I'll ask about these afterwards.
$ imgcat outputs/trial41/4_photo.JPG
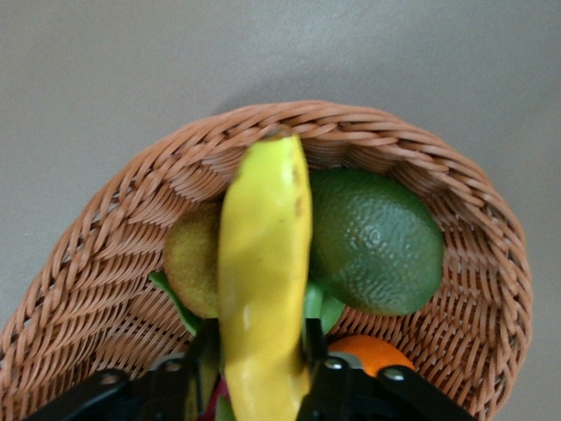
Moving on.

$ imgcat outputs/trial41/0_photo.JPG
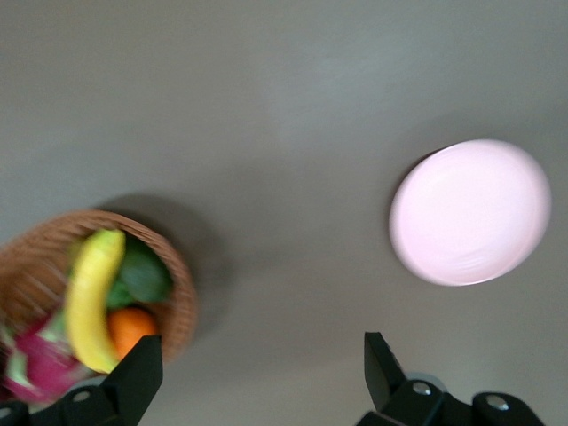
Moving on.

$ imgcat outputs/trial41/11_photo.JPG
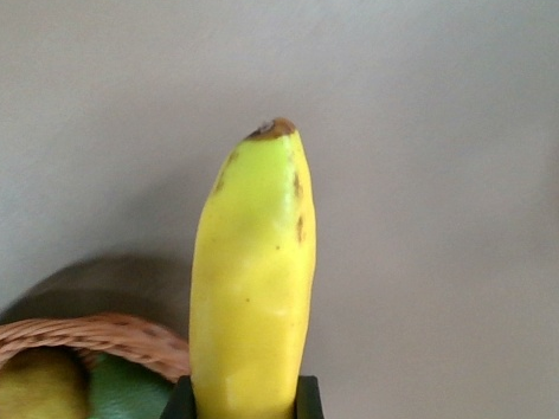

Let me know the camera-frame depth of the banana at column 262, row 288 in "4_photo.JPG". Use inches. 5.4 inches.
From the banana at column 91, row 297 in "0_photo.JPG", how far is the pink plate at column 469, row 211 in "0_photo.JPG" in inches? 19.9 inches.
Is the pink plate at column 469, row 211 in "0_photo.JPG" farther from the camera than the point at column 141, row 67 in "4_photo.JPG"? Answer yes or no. Yes.
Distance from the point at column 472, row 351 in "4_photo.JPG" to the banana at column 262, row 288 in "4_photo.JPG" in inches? 5.5 inches.
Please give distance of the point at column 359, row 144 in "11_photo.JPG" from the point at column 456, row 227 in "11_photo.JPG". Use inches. 3.8 inches.
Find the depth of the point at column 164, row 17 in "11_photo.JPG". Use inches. 11.2 inches.
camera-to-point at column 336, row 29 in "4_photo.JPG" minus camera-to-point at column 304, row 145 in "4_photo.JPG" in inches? 1.9 inches.
